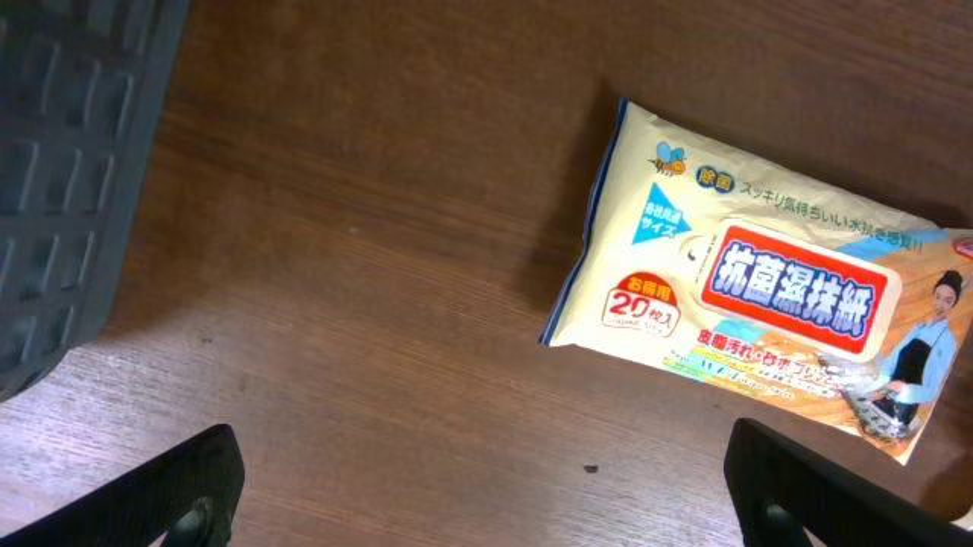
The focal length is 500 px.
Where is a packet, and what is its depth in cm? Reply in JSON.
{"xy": [757, 283], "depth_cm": 25.5}
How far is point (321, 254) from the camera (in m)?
0.278
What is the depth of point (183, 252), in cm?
27.5
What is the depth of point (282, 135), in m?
0.271
